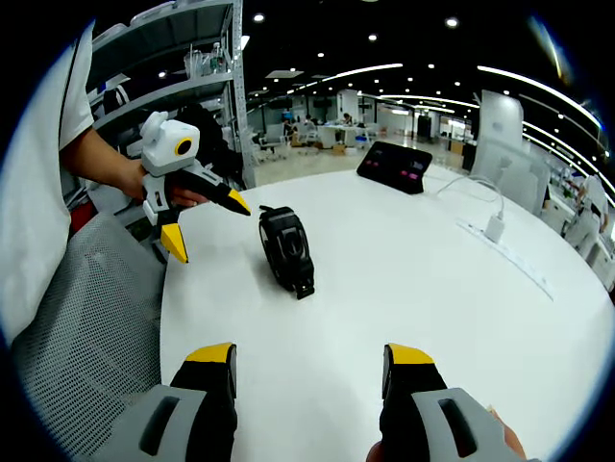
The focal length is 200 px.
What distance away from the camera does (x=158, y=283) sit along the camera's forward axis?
27.1cm

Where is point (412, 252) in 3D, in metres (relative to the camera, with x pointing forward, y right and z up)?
(0.292, 0.162, -0.012)

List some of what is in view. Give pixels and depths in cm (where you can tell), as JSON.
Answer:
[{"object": "grey mesh chair", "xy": [91, 337]}, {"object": "tape measure", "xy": [288, 248], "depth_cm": 22.6}]

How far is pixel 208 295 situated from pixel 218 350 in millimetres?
186

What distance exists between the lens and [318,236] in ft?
1.14

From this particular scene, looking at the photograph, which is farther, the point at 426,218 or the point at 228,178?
the point at 228,178

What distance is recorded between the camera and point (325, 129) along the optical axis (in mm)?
4347

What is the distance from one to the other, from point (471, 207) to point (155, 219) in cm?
67.1

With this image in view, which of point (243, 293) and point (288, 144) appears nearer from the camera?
point (243, 293)

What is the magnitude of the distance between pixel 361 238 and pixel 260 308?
199 millimetres

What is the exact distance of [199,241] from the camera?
0.36 meters

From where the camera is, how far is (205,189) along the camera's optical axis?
0.862ft

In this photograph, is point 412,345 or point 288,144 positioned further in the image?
point 288,144

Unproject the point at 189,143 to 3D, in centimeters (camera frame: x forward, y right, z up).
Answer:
(20.2, -15.2, 12.8)

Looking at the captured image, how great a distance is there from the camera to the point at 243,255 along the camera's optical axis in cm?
31.8

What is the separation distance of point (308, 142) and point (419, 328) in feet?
16.94

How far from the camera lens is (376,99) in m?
4.39

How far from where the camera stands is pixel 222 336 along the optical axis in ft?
0.64
